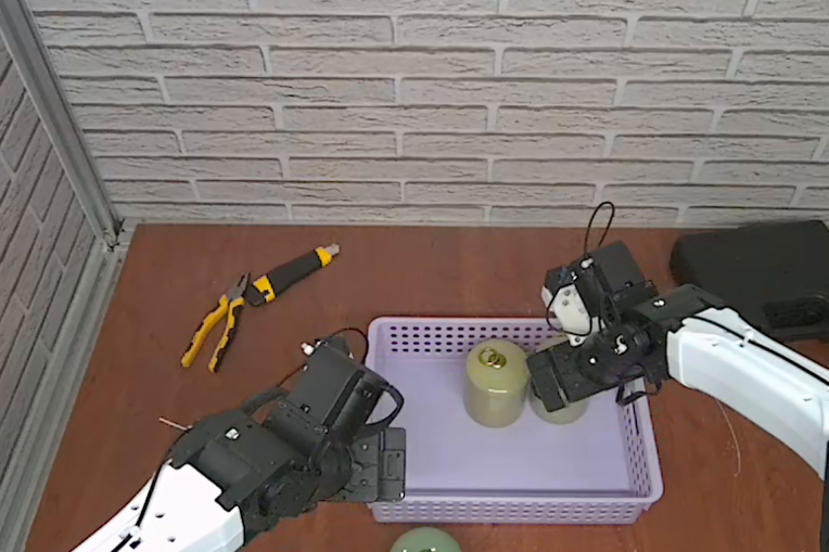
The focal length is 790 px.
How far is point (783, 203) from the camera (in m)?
1.230
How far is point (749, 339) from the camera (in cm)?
62.7
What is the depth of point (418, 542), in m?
0.824
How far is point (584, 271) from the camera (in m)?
0.774
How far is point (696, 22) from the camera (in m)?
1.001
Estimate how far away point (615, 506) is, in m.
0.881
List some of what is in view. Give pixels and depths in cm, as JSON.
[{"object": "yellow black utility knife", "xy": [264, 289], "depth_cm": 112.8}, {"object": "yellow black pliers", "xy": [231, 300], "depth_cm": 111.4}]
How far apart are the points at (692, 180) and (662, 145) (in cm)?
9.3
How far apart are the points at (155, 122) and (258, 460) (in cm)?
75.4
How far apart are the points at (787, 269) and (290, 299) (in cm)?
71.3
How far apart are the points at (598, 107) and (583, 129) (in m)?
0.041
